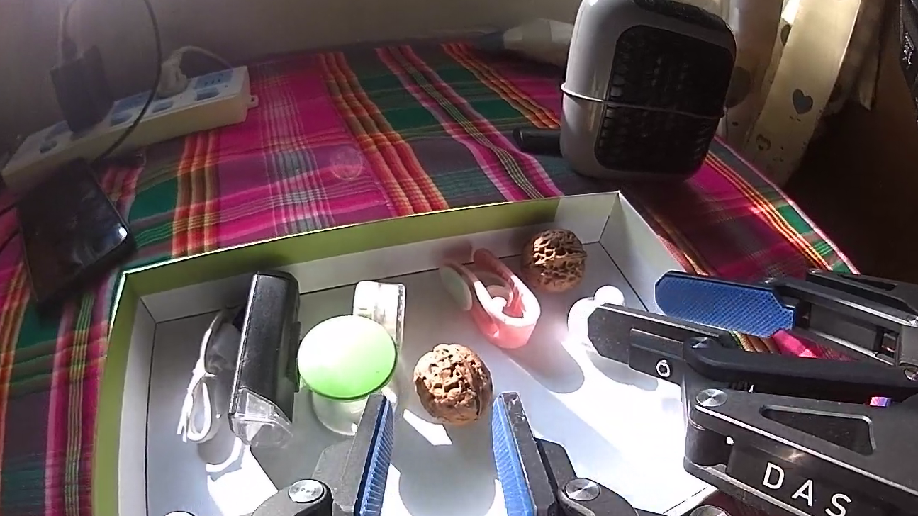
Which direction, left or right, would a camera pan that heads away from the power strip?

Right

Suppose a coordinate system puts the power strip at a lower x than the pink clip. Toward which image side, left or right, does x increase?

Right

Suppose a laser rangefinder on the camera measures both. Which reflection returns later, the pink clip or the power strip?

The power strip

